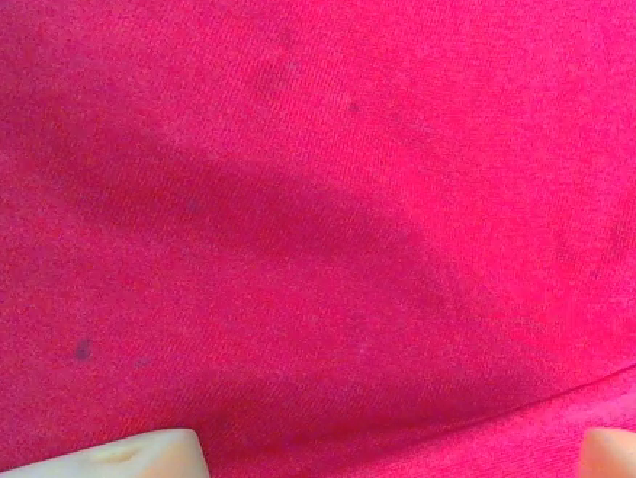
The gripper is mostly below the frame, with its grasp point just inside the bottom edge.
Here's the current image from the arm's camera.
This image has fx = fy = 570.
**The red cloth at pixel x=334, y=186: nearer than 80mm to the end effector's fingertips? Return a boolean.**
True

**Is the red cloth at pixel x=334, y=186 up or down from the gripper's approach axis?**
Up

